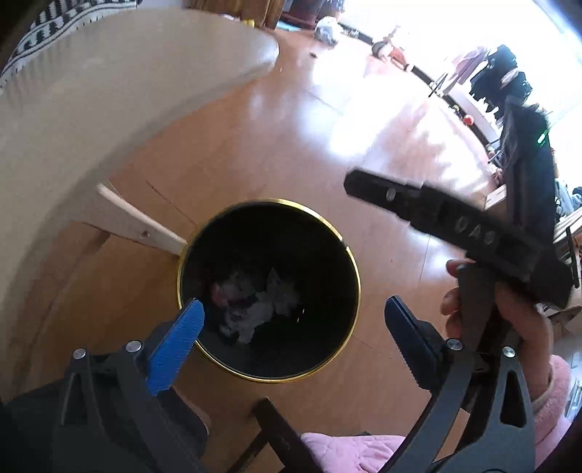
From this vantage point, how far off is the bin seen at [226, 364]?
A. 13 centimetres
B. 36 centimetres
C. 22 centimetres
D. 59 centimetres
C
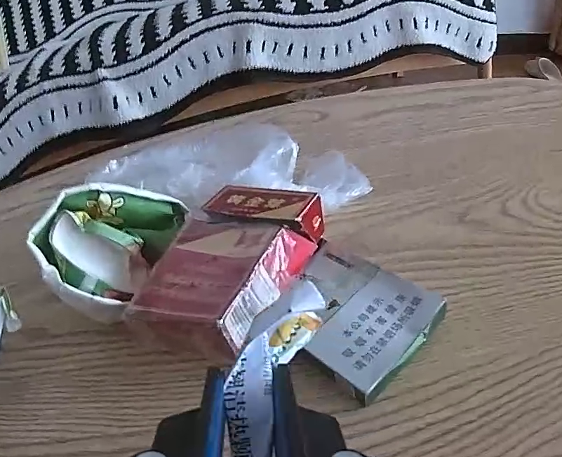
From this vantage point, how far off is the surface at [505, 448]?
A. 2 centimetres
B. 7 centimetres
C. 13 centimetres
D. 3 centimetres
C
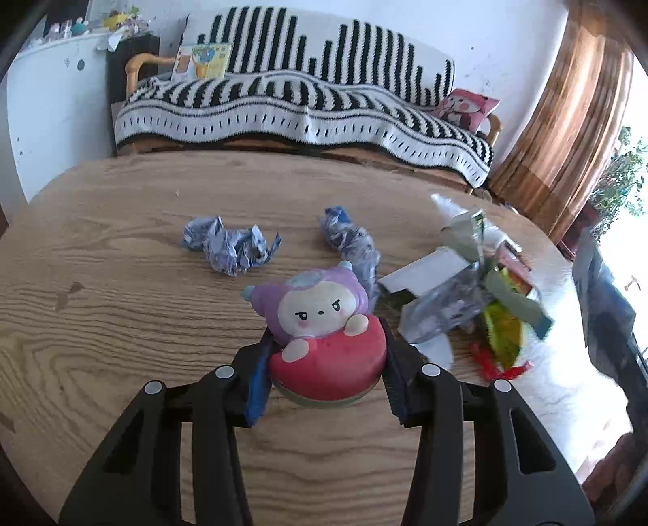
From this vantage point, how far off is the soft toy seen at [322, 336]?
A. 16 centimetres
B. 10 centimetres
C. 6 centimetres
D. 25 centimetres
B
